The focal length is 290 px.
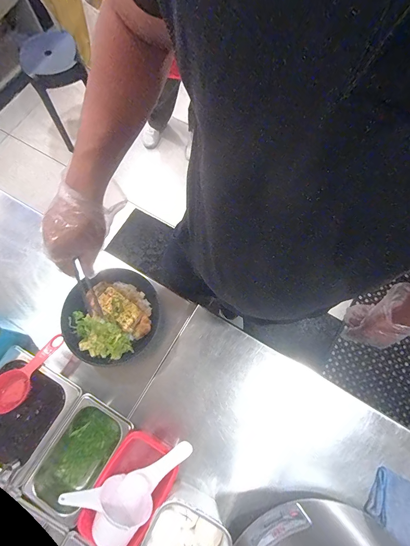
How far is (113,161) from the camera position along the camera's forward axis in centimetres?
42.3

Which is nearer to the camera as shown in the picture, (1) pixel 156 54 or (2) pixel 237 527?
(1) pixel 156 54

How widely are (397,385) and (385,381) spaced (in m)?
0.054

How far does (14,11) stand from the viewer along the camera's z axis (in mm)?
1819

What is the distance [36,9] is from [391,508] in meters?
2.873

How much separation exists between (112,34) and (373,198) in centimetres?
34.9

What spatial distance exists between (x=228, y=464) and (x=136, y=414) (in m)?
0.198

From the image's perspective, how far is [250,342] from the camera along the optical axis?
62.1cm

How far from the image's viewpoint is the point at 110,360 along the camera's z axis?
0.550 m

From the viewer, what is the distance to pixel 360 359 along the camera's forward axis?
1.448m

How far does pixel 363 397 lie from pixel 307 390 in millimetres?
970

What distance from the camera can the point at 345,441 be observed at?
57.1 cm

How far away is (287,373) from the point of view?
2.042 ft

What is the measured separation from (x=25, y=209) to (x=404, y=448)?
3.158 ft

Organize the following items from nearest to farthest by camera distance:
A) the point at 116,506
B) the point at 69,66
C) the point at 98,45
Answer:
1. the point at 98,45
2. the point at 116,506
3. the point at 69,66

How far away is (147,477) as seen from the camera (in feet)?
1.618

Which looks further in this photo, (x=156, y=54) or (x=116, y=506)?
(x=116, y=506)

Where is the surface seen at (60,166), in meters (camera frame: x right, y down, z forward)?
(-0.963, -0.711, 1.955)

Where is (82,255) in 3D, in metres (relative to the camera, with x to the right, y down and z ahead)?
(-0.186, -0.027, 0.448)

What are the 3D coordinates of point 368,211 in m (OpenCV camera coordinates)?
(0.141, -0.053, 0.254)

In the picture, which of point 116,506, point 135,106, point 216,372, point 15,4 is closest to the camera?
point 135,106

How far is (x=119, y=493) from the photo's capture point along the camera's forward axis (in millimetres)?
492

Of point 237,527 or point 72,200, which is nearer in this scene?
point 72,200
